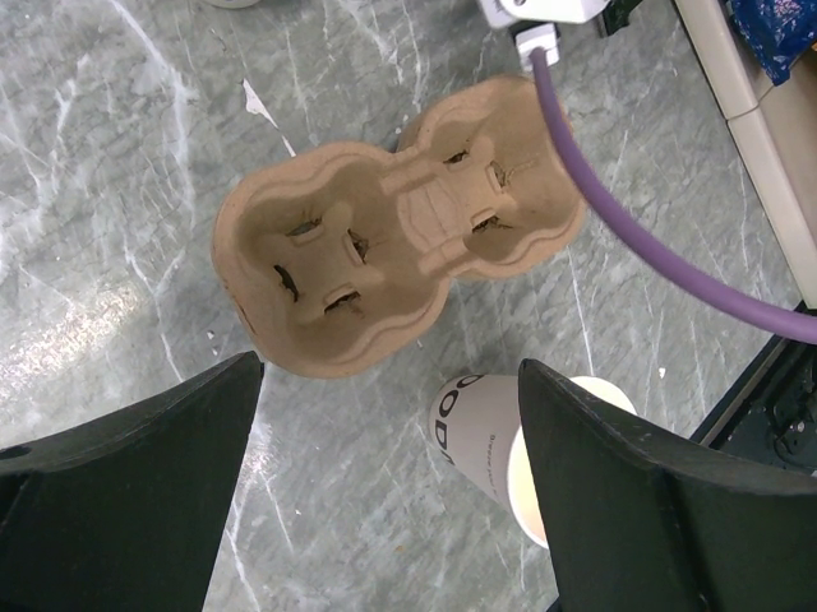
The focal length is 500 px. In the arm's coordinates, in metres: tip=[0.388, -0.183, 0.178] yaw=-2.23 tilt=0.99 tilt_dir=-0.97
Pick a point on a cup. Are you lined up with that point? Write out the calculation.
Cup: pixel (475, 423)
Spot straight below the gripper: (313, 353)
Error right in the picture ≈ 0.091 m
Error up in the picture ≈ -0.041 m
Picture right, in the arm's axes = (cos(yaw), sin(yaw)) = (cos(-2.23), sin(-2.23)) = (-0.612, -0.790)
Picture up, in the arm's axes = (-sin(yaw), cos(yaw)) = (0.790, -0.612)
Move = error right * picture right + error up * picture up = 0.091 * (-0.612, -0.790) + (-0.041) * (0.790, -0.612) = (-0.088, -0.047) m
New position = tip + move = (0.388, -0.183) + (-0.088, -0.047) = (0.300, -0.230) m
Distance to move = sqrt((-0.088)^2 + (-0.047)^2) = 0.100 m
Lined up (within 0.02 m)? 0.100 >= 0.02, so no
